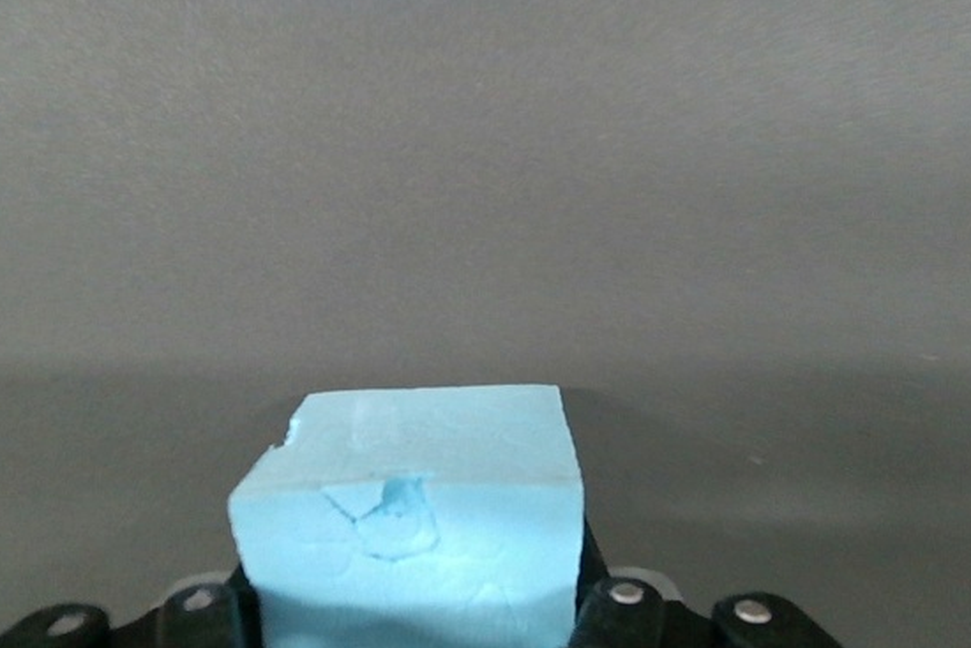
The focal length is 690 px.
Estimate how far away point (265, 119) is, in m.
0.178
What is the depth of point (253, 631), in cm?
12.1
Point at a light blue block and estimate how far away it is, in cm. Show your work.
Location: (406, 530)
Edges: (240, 552), (579, 552)
Size in the image = 579 - 240 = 339 px
Real size ≈ 5.9 cm
Distance = focal length · real size / size in the image = 690 · 5.9 / 339 = 12.0 cm
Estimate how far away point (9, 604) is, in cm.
19.3
